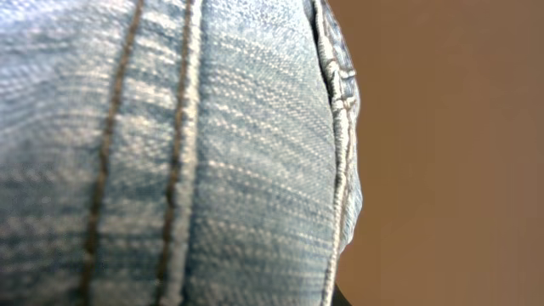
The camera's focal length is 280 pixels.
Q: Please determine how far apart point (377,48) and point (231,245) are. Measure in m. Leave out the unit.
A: 0.307
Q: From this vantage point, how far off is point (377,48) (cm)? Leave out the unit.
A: 31.3
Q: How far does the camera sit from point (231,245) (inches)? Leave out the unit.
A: 3.0
